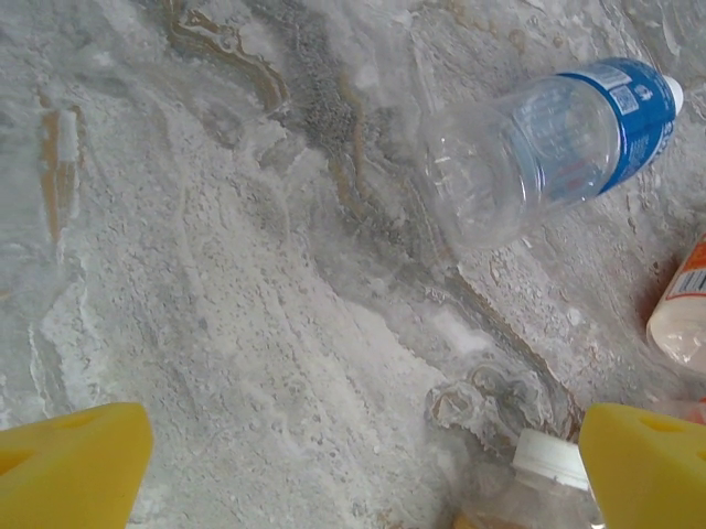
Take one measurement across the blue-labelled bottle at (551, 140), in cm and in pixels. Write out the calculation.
Real size ≈ 6.1 cm
Endpoints: (526, 83), (579, 203)
Apparent size = √((579 - 526)² + (203 - 83)²) = 131 px
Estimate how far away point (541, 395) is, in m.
0.236
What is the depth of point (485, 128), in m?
0.179
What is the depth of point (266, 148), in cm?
18.9
